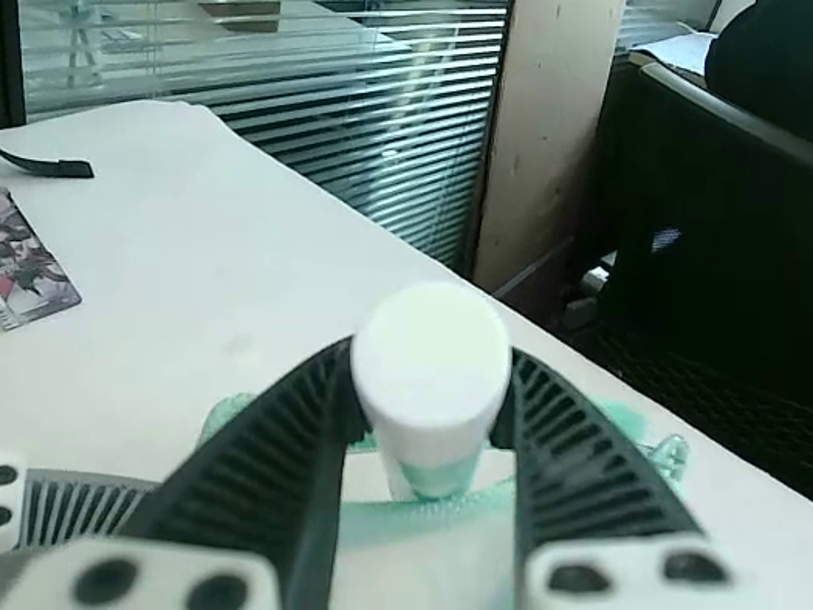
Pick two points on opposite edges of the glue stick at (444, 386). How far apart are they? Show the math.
Physical size ≈ 2.6 cm
Edge pixels: (366, 413), (510, 365)
Size in the image = sqrt((510 - 366)^2 + (413 - 365)^2) = 152 px
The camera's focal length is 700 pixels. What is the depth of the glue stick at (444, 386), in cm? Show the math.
Distance from the camera = focal length * physical size / size in the image = 700 * 2.6 / 152 = 12.0 cm
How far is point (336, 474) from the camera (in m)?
0.104
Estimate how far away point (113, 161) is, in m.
0.640
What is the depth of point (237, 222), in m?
0.607
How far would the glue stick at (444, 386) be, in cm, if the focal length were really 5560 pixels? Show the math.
Distance from the camera = focal length * physical size / size in the image = 5560 * 2.6 / 152 = 95.1 cm
